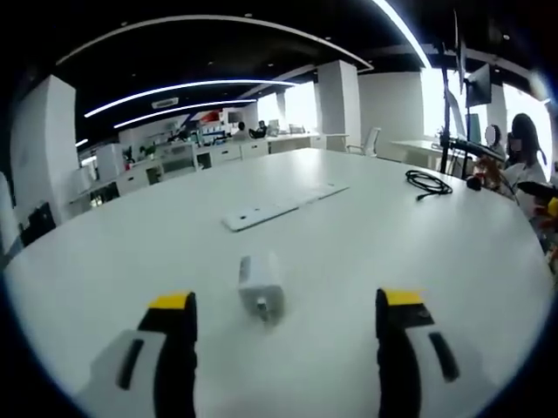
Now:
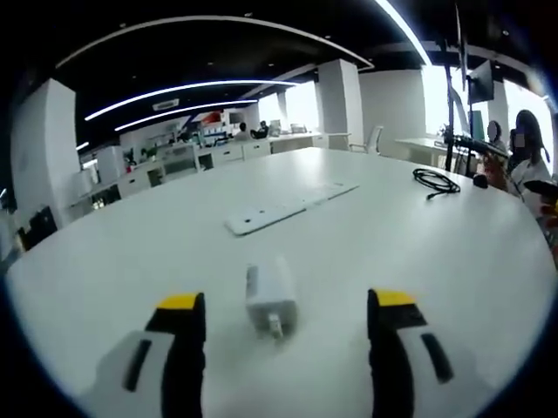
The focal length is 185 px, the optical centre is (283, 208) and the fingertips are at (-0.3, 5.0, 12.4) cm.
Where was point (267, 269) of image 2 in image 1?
[259, 264]
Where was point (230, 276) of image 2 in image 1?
[224, 270]
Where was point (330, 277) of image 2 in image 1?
[320, 272]
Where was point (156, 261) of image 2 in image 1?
[154, 258]
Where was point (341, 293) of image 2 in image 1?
[332, 287]
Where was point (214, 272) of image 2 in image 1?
[209, 266]
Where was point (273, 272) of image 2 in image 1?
[264, 266]
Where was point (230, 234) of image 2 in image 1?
[226, 230]
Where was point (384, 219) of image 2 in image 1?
[374, 219]
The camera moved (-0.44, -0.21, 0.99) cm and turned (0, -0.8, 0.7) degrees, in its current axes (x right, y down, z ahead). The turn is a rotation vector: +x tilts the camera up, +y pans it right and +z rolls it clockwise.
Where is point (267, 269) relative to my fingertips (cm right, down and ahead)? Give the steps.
Same point in image 1: (259, 264)
Lens distortion: small
Without the rotation = (259, 264) rotated by (0, 0.8, -0.7) degrees = (262, 264)
Disparity in x = 262 - 267 = -5 px, too small to triangulate
Depth ≈ 13.6 cm
Right of the camera ≈ -1.2 cm
Down from the camera ≈ 4.7 cm
Offset = (right, down, depth) - fingertips = (-1.2, 4.7, 13.6) - (-0.3, 5.0, 12.4) = (-0.9, -0.3, 1.2) cm
Between the fingers? maybe
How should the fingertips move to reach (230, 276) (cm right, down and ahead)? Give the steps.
Same point in image 1: (224, 270)
Lens distortion: small
Without the rotation = (224, 270) rotated by (0, 0.8, -0.7) degrees = (228, 270)
Disparity in y = 270 - 276 = -6 px, too small to triangulate
Depth ≈ 18.3 cm
Right of the camera ≈ -5.7 cm
Down from the camera ≈ 7.3 cm
Offset = (right, down, depth) - fingertips = (-5.7, 7.3, 18.3) - (-0.3, 5.0, 12.4) = (-5.4, 2.3, 5.9) cm
Between the fingers? no
